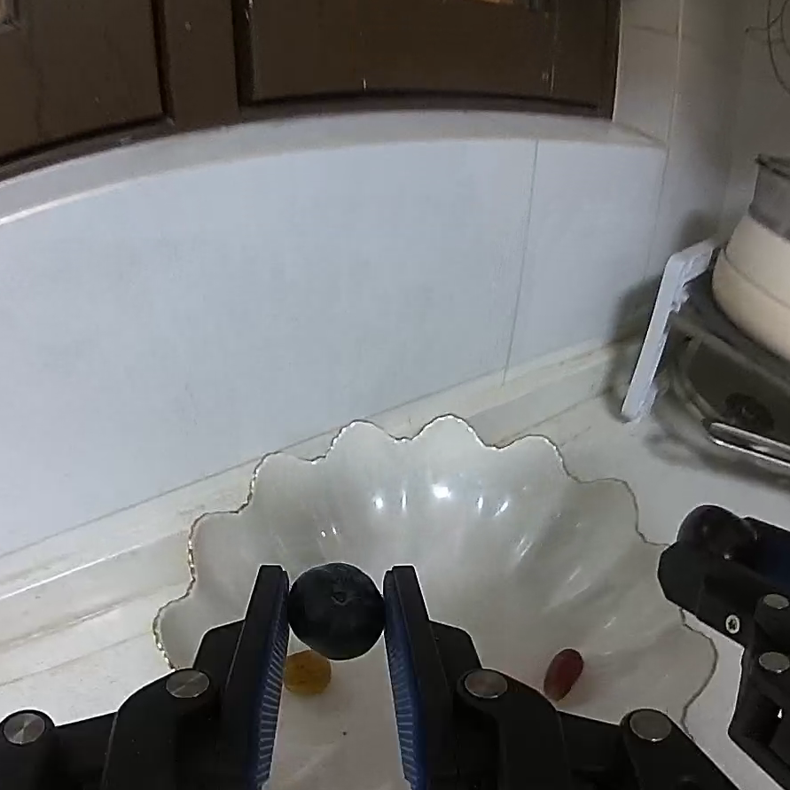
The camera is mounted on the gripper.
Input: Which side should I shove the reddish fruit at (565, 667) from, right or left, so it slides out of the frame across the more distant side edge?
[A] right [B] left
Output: A
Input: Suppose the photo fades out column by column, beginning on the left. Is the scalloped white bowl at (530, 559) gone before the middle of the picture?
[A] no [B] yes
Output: A
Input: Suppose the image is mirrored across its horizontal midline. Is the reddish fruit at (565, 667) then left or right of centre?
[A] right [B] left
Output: A
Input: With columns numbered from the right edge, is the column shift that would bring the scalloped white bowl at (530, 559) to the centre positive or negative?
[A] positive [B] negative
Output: A
